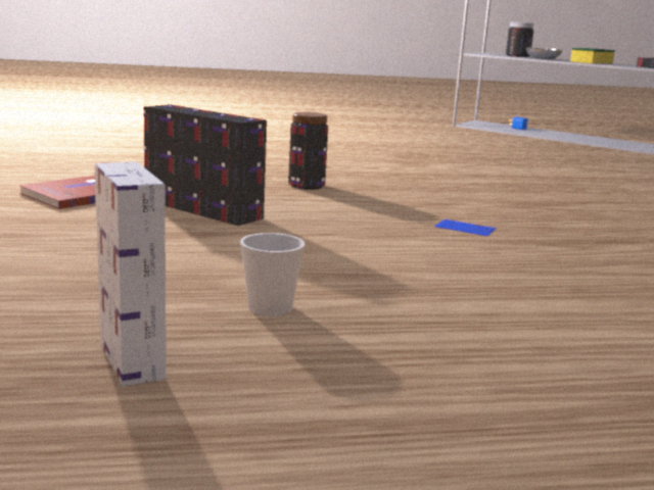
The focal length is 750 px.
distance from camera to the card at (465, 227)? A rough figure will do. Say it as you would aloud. one hundred nineteen centimetres
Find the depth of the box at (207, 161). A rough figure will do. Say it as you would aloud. one hundred thirteen centimetres
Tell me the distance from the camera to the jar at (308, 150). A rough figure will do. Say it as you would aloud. one hundred thirty-five centimetres
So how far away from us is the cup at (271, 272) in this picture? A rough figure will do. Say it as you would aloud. seventy-eight centimetres
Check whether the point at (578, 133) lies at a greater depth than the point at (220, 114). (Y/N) Y
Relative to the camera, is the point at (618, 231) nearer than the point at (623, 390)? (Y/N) N
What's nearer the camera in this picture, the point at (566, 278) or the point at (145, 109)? the point at (566, 278)
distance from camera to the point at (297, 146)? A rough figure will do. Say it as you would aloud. one hundred thirty-five centimetres
